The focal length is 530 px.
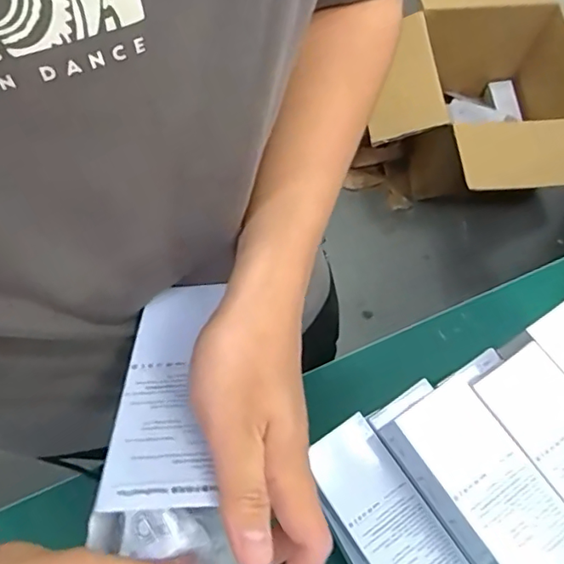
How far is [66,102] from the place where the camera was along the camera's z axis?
0.620 feet

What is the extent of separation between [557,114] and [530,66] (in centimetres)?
20.8

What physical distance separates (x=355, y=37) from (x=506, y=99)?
5.342 ft

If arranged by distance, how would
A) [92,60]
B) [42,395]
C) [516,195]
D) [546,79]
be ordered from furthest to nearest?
[516,195], [546,79], [42,395], [92,60]

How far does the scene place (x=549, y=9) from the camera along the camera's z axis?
1.585 meters

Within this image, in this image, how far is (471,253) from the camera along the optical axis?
1.670 meters

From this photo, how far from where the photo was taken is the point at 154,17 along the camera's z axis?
17.7cm

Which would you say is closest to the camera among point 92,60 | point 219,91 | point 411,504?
point 92,60

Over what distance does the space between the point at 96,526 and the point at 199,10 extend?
0.229m

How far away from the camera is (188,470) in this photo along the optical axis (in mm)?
263

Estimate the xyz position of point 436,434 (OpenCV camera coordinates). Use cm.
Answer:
(12.5, 12.3, 43.7)

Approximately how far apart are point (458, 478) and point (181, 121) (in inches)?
13.74

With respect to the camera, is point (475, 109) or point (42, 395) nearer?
point (42, 395)

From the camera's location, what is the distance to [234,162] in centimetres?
26.0

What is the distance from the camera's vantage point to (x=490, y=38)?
1785mm

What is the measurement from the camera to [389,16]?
346 millimetres

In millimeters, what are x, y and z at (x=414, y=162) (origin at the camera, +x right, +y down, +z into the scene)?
(392, -353, 1577)

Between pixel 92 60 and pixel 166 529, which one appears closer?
pixel 92 60

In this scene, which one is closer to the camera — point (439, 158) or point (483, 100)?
point (439, 158)

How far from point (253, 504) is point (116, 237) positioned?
14.5 centimetres

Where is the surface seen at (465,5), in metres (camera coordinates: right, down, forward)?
(0.641, -0.967, 1.854)

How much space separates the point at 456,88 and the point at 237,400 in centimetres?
193.4

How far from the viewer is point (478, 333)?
693 millimetres
